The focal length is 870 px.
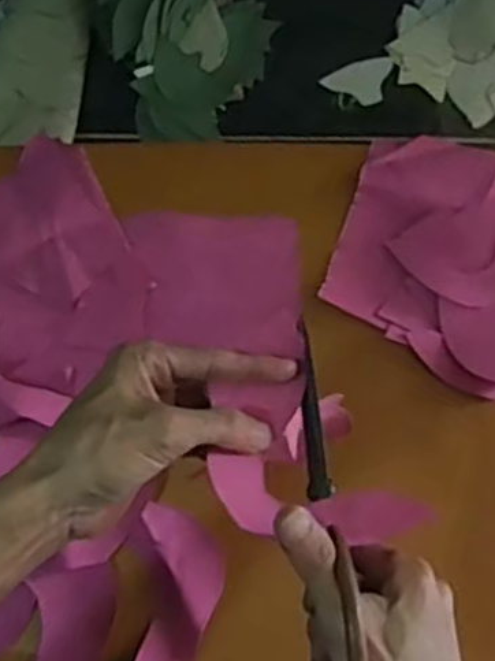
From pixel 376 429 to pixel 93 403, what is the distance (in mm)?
369

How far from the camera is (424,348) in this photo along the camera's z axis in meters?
0.778

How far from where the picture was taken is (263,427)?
0.479m

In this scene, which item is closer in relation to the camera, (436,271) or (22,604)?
(22,604)

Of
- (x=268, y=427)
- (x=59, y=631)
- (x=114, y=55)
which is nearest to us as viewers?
(x=268, y=427)

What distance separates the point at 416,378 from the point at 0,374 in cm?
36.2

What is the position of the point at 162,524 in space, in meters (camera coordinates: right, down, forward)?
(-0.070, 0.156, 0.727)

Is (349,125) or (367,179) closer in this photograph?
(367,179)

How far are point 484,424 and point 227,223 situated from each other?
0.927 ft

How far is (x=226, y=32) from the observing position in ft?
3.176

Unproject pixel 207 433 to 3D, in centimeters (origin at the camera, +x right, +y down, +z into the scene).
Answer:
(-2.1, 5.1, 44.4)

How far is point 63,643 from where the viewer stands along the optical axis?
70.5cm

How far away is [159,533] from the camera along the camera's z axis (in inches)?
28.56

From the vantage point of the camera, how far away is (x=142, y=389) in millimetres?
458

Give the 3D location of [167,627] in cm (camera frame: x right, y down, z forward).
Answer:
(-6.4, 23.0, 70.6)

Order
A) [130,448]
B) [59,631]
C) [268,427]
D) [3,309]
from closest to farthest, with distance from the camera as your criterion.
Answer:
[130,448] → [268,427] → [59,631] → [3,309]

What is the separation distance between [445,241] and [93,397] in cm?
45.1

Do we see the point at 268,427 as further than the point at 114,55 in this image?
No

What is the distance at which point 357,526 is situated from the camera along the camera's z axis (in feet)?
1.490

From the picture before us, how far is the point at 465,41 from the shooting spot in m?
0.963

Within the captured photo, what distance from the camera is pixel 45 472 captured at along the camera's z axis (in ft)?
1.407

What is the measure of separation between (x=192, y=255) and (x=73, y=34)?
0.335 metres

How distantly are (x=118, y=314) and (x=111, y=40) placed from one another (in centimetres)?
33.5
